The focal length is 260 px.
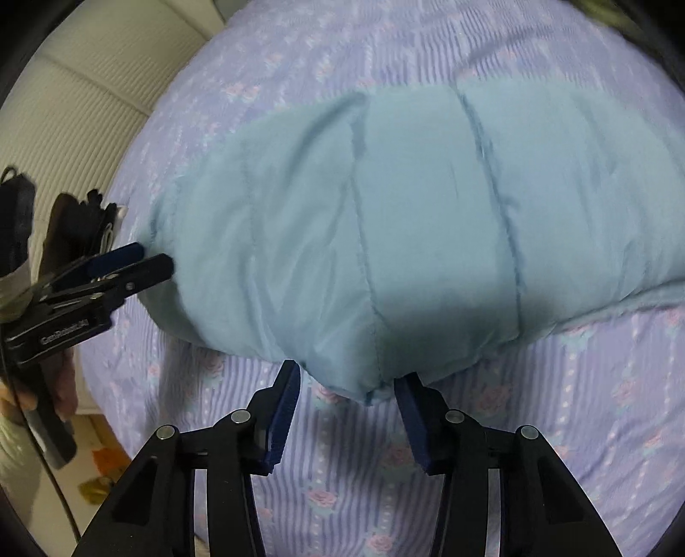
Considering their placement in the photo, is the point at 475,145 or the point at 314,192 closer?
the point at 475,145

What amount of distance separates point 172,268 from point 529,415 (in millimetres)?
246

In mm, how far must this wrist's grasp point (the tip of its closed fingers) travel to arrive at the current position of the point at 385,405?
42

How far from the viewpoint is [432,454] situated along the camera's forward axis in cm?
6.4

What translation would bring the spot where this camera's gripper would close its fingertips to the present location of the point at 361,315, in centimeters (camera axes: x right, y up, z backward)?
(0.5, 2.9, 2.4)

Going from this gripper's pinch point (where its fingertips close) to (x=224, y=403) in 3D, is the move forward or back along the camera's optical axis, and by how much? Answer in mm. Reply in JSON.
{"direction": "forward", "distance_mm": 57}

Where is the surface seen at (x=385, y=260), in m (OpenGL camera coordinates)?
(0.015, 0.013, -0.101)

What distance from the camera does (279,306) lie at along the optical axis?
0.132 m

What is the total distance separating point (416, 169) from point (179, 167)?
1.189 feet

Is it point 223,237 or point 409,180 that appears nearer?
point 409,180

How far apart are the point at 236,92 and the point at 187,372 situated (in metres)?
0.374

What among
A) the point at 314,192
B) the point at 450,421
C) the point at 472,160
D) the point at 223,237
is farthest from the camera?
the point at 223,237

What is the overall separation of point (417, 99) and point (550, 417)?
19.0 cm

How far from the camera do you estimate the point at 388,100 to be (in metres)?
0.111

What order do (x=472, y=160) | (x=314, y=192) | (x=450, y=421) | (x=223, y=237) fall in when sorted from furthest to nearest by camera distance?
(x=223, y=237), (x=314, y=192), (x=472, y=160), (x=450, y=421)

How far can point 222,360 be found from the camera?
196 mm

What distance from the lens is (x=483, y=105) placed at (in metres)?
0.092

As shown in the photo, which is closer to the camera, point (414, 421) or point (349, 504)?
point (414, 421)

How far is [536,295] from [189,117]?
1.788ft

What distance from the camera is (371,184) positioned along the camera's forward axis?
0.346ft

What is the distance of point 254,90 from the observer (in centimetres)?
25.4

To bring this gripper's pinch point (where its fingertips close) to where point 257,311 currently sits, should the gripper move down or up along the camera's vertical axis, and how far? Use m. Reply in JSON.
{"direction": "up", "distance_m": 0.027}

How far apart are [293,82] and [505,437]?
35.6 centimetres

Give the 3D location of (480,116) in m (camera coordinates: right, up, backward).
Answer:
(0.064, 0.085, -0.092)

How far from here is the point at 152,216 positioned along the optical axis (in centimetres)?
17.5

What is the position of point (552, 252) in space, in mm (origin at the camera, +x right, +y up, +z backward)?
(84, 17, -82)

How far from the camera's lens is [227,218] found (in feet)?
0.460
